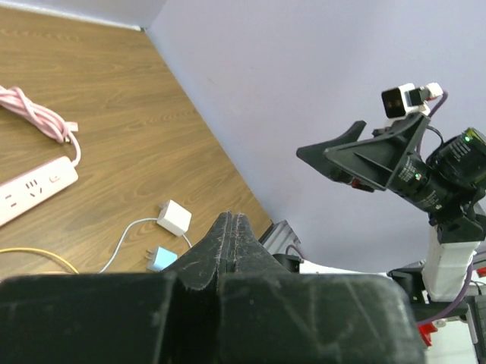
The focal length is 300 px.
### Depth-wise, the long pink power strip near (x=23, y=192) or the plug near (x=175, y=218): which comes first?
the long pink power strip

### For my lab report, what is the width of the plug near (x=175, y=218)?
2.6 in

